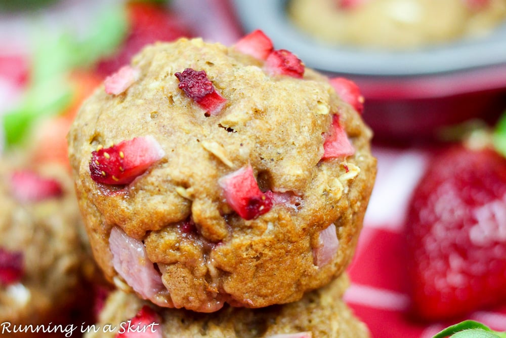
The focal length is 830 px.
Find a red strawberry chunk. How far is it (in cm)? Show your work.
Position in the image: (124, 160)
Opposite edges: (90, 174), (160, 147)
Span in the image = √((160 - 90)² + (174 - 147)²) = 75 px
True span ≈ 1.6 cm
Depth = focal length · true span / span in the image = 830 · 1.6 / 75 = 17.7 cm
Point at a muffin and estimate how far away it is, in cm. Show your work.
Position in the image: (222, 175)
Opposite edges: (73, 167), (372, 183)
Span in the image = √((372 - 73)² + (183 - 167)²) = 299 px
True span ≈ 6.8 cm
Depth = focal length · true span / span in the image = 830 · 6.8 / 299 = 18.9 cm
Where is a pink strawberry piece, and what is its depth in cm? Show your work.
Position in the image: (135, 265)
Opposite edges: (112, 229), (162, 305)
Span in the image = √((162 - 112)² + (305 - 229)²) = 91 px
True span ≈ 2.1 cm
Depth = focal length · true span / span in the image = 830 · 2.1 / 91 = 19.2 cm
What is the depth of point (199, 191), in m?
0.181
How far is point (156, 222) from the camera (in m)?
0.183
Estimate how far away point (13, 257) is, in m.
0.235
